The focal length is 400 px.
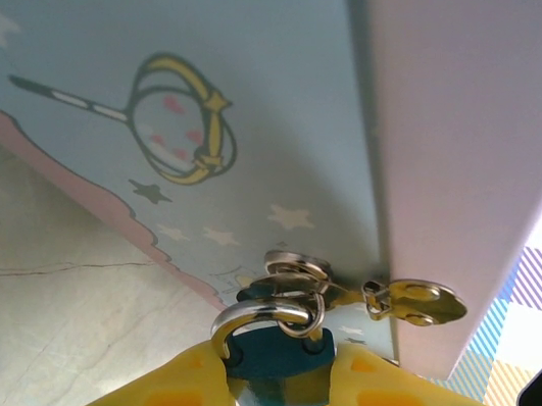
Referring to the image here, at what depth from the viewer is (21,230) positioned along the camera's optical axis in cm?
9.2

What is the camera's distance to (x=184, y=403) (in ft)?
0.224

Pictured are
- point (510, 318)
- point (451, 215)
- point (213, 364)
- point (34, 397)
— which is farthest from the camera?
point (510, 318)

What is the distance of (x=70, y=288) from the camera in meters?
0.107

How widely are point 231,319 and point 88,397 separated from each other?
73 millimetres

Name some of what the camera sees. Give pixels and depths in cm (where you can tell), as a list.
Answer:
- padlock [282,355]: 8.2 cm
- hasp [406,301]: 7.5 cm
- tin [161,74]

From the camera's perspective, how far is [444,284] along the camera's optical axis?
70 mm

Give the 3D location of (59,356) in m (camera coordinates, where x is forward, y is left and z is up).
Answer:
(0.109, 0.058, -0.042)

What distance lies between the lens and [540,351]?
551mm

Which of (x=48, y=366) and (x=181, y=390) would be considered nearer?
(x=181, y=390)

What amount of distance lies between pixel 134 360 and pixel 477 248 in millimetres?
119

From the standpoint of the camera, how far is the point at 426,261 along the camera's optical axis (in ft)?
0.217

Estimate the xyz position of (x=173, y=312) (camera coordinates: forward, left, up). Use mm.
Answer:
(148, 36, -41)

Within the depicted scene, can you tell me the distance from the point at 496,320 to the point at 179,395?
2.105ft

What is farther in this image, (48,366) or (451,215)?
(48,366)

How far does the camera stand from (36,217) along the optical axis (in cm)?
9.5

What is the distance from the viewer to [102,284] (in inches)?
4.58
